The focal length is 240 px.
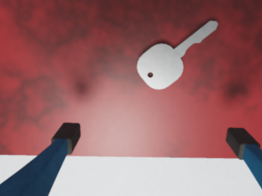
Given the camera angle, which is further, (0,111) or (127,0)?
(0,111)

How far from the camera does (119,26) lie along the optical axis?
0.502ft

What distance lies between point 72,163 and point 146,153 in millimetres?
58

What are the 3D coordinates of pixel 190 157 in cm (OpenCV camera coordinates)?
(4.6, 4.6, 18.4)

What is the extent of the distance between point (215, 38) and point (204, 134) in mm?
69

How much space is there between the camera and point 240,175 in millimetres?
188

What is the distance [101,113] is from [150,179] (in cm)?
6.8

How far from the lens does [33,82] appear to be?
16.7 cm

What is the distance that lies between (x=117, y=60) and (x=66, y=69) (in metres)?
0.04

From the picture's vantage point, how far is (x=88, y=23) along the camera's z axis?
0.15 m

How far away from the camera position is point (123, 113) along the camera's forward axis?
173 millimetres

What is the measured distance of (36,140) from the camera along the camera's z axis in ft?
0.60

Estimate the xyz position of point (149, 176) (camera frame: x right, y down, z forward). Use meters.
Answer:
(0.015, 0.063, 0.191)

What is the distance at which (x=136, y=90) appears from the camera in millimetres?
167

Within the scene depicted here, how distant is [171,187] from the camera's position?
19.4 cm

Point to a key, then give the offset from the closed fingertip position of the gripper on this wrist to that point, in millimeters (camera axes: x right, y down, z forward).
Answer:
(168, 59), offset (11, -47, 9)
